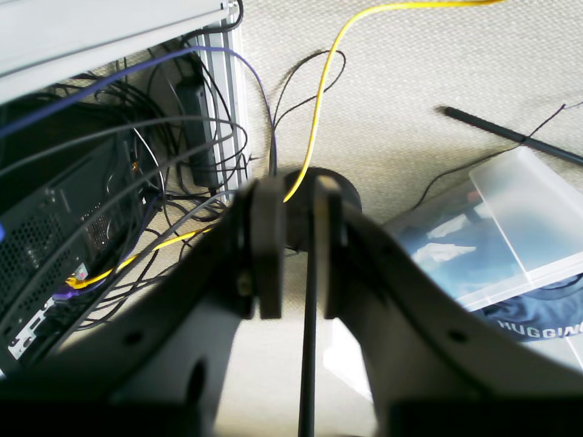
Query: What's the distance to the spot at (x=430, y=169) from the camera position?
1. 383 millimeters
2. 691 millimeters
Result: 2. 691 millimeters
Query: Verify: the spot at (x=279, y=406) has smaller depth from the camera than the spot at (x=560, y=326).
1. Yes
2. No
Result: 2. No
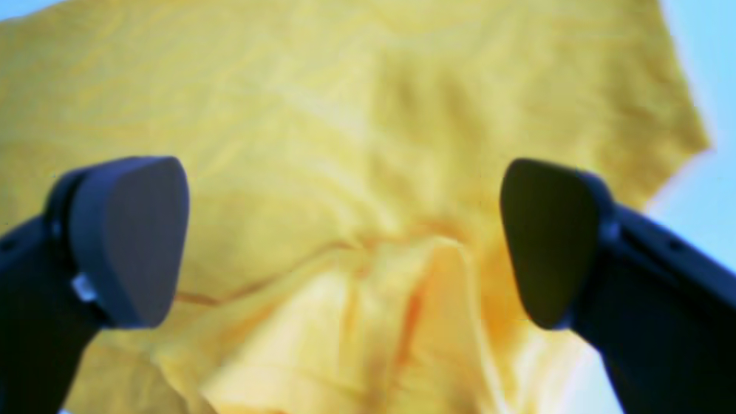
Query: What's the distance to the spot at (x=421, y=197) from the camera position?
1. 234 millimeters
2. 463 millimeters
Result: 1. 234 millimeters
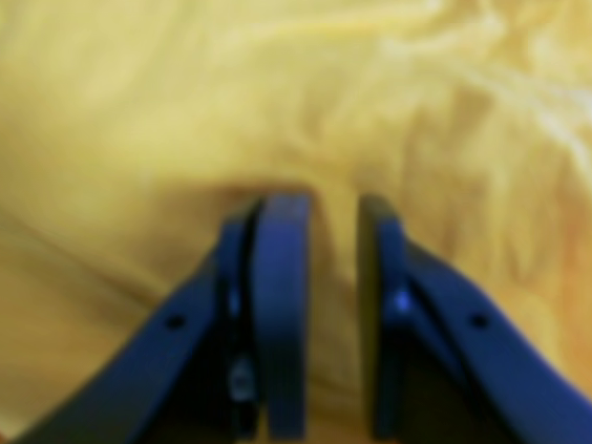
Query: What's the distance to the spot at (x=141, y=74) from the camera position?
1. 319 millimeters
2. 121 millimeters
3. 196 millimeters
4. 74 millimeters
Result: 2. 121 millimeters
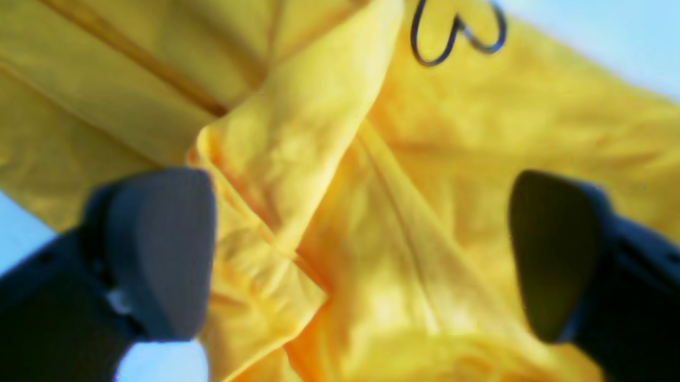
Query: What's the distance to the spot at (x=581, y=143) from the camera position?
1. 43 millimeters
2. 22 millimeters
3. 85 millimeters
4. 168 millimeters
Result: 4. 168 millimeters
